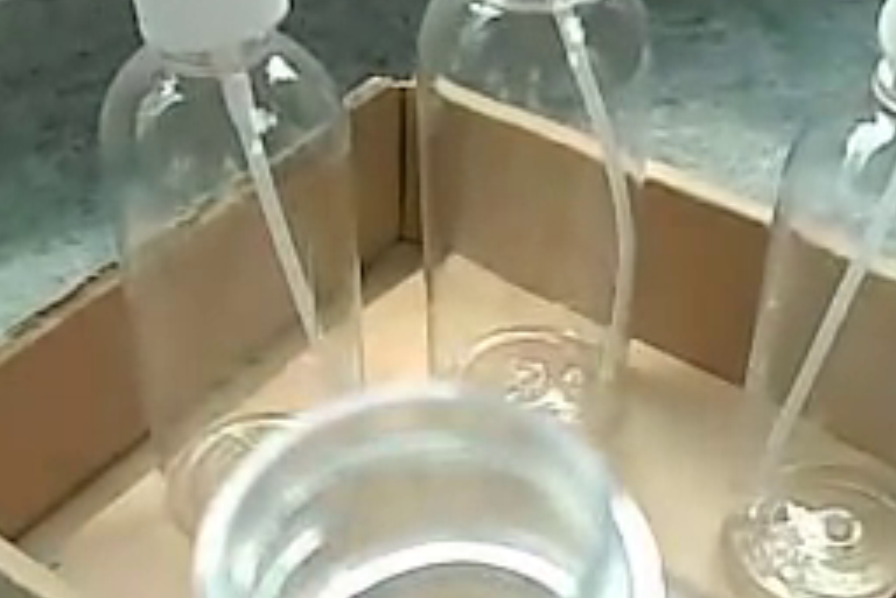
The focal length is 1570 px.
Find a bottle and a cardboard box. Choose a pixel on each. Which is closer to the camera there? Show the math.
Bottle: pixel (218, 124), depth ~ 24.2 cm
Cardboard box: pixel (8, 487), depth ~ 30.4 cm
Compare the depths: 24.2 < 30.4
Answer: bottle
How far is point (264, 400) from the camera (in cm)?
28.1
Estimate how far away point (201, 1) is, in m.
0.23
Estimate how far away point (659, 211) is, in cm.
32.1
